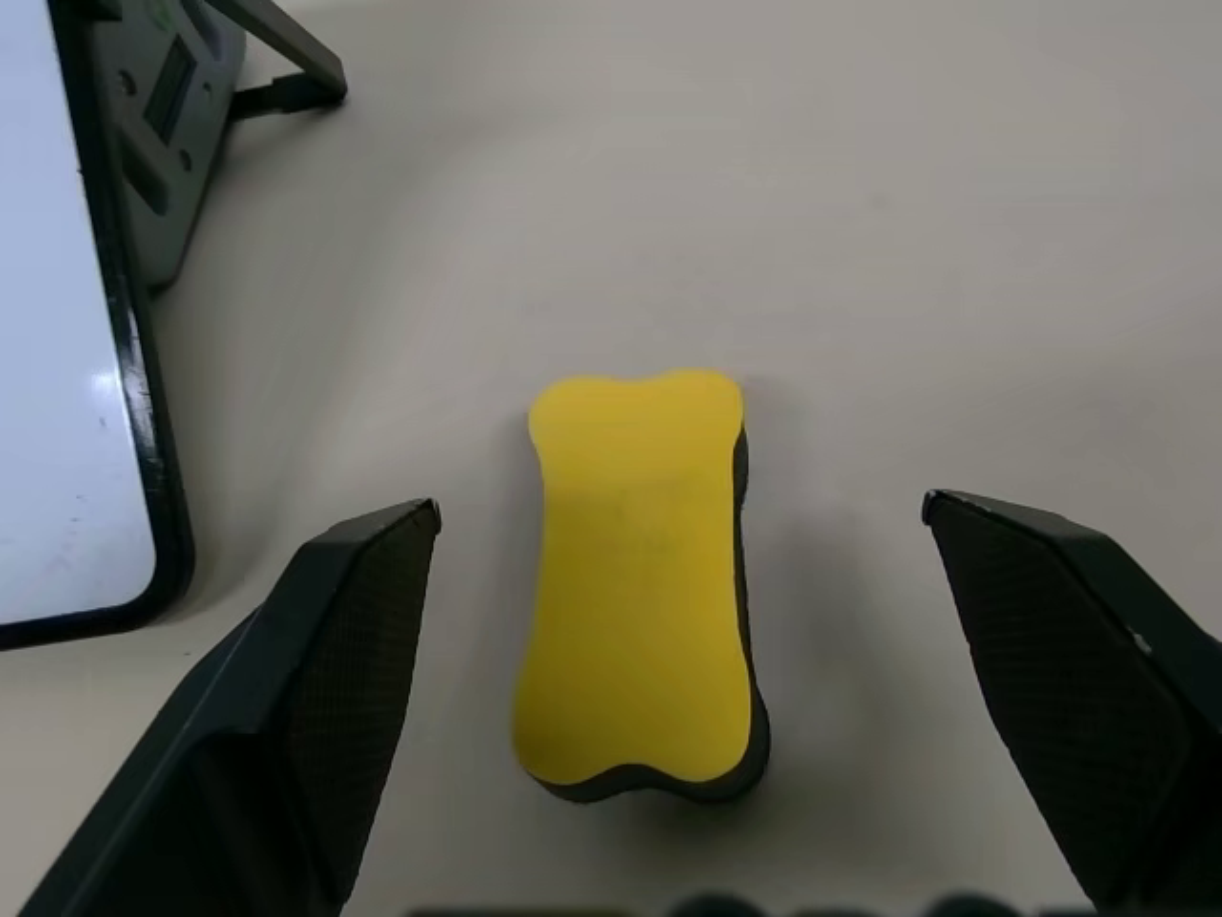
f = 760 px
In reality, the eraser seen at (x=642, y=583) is 0.029 m wide.
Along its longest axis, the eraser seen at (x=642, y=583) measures 0.063 m.
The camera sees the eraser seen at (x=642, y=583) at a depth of 0.107 m.
